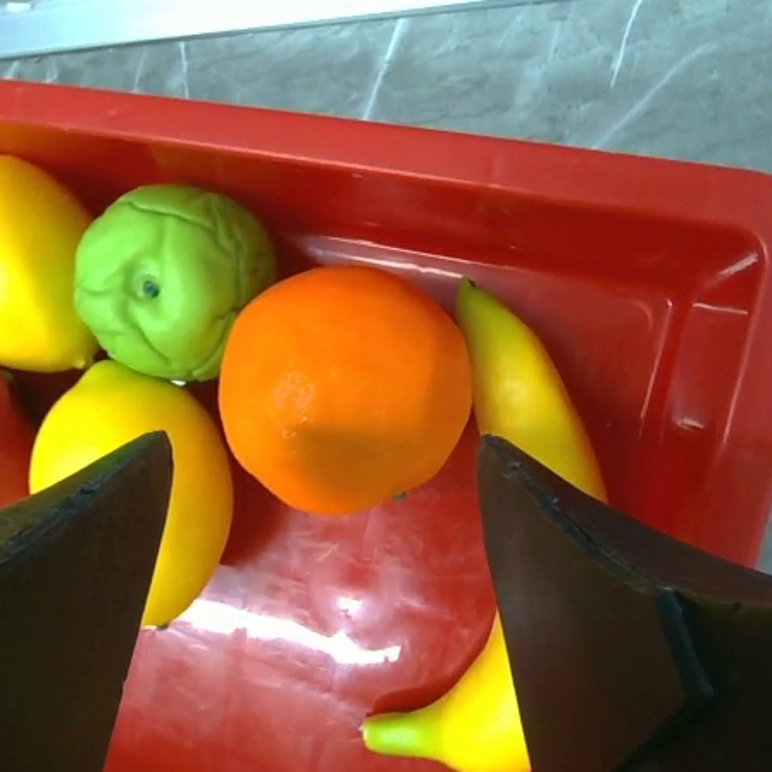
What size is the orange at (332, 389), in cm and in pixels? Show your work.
Physical size ~ 7.3 cm
Edge pixels: (219, 389), (471, 389)
Apparent size = 471 - 219 = 252 px
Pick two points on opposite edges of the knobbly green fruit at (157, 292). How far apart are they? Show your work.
Physical size ~ 6.2 cm
Edge pixels: (117, 361), (216, 193)
Apparent size = sqrt((216 - 117)**2 + (361 - 193)**2) = 195 px
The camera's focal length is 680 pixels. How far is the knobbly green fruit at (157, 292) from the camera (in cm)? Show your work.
Depth = focal length * physical size / apparent size = 680 * 6.2 / 195 = 21.6 cm
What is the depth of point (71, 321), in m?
0.241
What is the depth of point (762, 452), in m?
0.147
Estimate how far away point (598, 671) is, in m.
0.077
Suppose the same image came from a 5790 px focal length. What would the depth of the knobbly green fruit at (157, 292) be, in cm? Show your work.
Depth = focal length * physical size / apparent size = 5790 * 6.2 / 195 = 184.1 cm
